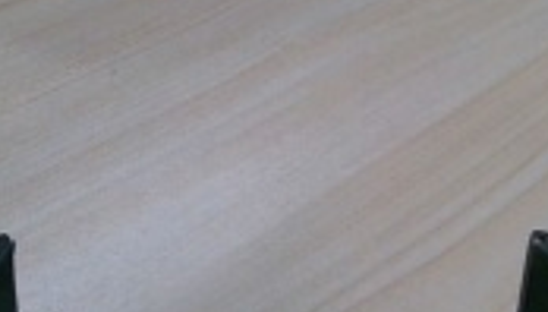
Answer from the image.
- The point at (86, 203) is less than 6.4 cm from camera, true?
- No.
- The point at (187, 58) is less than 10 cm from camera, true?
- No.
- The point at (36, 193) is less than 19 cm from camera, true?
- Yes.
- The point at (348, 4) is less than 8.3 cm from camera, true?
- No.
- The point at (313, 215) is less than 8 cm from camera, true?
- No.
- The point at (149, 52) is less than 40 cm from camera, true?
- Yes.
